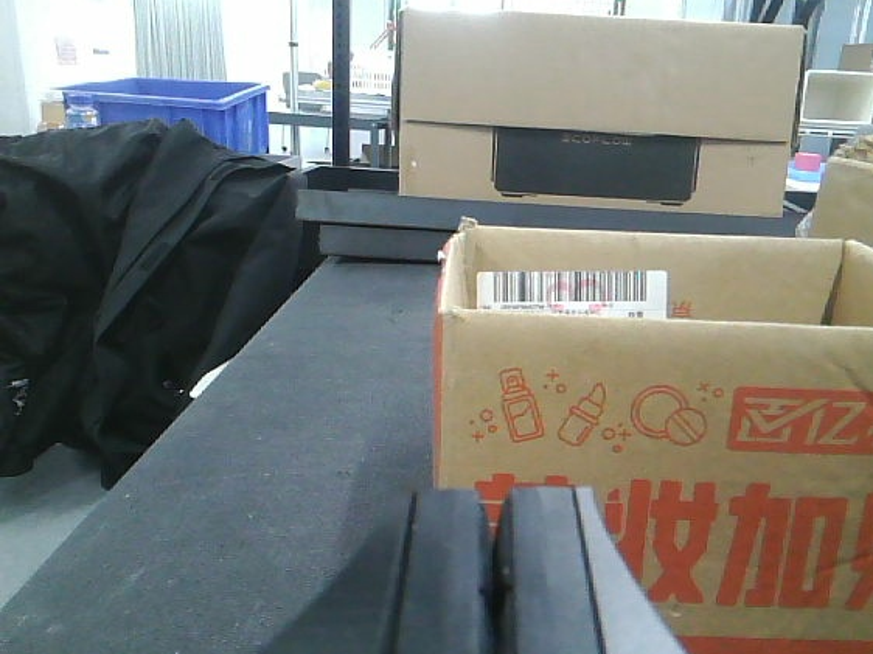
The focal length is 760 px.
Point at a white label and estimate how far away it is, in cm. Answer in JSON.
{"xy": [564, 292], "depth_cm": 42.1}
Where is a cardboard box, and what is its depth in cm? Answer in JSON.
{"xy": [530, 109], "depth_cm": 89.9}
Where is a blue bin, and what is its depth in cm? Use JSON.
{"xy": [226, 112], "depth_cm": 150.6}
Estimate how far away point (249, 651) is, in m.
0.33
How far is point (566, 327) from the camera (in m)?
0.27
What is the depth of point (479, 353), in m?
0.27
